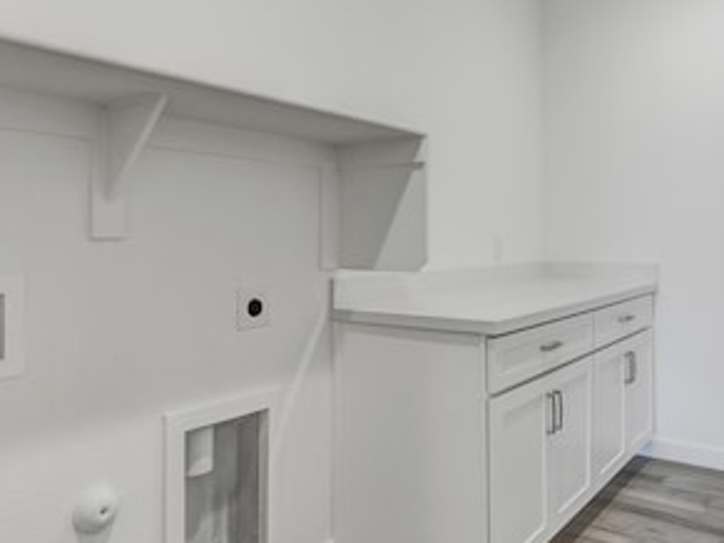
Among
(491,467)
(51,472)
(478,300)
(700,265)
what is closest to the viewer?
(51,472)

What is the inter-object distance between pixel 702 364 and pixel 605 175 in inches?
38.9

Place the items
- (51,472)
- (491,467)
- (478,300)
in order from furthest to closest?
(478,300) > (491,467) > (51,472)

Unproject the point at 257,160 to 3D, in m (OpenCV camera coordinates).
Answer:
(-0.28, -0.32, 1.79)

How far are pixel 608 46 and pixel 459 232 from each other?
131 centimetres

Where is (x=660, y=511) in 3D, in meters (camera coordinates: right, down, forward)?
(1.16, 0.91, 2.42)

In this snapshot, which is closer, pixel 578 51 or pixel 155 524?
pixel 155 524

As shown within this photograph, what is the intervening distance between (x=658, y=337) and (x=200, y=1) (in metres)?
2.44

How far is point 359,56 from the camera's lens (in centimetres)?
208

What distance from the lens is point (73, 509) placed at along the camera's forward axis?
147cm

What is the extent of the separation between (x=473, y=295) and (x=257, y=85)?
112cm

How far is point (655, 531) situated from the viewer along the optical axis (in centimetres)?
226

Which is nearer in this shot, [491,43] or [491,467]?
[491,467]

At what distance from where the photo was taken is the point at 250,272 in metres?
1.80

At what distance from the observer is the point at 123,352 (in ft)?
5.03

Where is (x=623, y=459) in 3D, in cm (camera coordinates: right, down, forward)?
(108, 76, 257)

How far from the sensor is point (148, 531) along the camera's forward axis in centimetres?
161

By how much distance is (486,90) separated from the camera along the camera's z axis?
2763 mm

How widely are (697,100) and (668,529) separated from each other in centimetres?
182

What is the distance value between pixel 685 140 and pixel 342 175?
5.76 ft

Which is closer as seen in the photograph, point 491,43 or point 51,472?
point 51,472

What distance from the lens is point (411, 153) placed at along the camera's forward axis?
1835 millimetres

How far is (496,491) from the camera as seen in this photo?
1.73 m
